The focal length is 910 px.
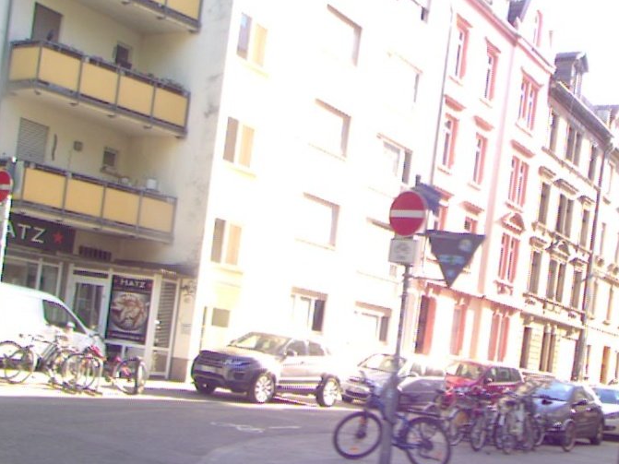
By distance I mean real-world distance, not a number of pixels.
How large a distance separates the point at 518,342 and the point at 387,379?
18.8m

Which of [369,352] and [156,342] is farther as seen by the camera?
[369,352]

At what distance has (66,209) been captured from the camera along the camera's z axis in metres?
22.6

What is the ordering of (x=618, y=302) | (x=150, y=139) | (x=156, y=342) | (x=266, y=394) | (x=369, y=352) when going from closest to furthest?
(x=266, y=394) < (x=156, y=342) < (x=150, y=139) < (x=369, y=352) < (x=618, y=302)

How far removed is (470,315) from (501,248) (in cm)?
389

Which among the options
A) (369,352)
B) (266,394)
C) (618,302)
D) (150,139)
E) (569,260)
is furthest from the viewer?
(618,302)

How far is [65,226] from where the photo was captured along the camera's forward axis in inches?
954

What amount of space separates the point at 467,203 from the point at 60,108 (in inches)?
700

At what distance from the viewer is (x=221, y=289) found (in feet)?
83.8

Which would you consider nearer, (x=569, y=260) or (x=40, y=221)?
(x=40, y=221)

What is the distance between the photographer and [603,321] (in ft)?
170

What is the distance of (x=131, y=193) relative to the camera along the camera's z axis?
78.3 feet

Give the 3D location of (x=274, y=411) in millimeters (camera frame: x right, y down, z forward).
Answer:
(-707, 3557, 18565)

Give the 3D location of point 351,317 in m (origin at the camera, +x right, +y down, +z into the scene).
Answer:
(1.41, 2.73, 29.96)

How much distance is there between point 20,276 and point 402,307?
13.9 metres

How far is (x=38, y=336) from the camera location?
68.3 feet

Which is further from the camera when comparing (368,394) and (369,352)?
(369,352)

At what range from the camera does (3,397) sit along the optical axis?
49.4 ft

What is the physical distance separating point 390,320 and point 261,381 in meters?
12.5

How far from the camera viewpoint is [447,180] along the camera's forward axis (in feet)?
115

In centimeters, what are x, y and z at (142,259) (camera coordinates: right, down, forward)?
(-446, 77, 2520)

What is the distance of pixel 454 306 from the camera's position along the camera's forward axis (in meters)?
36.5

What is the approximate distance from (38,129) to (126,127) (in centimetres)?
230
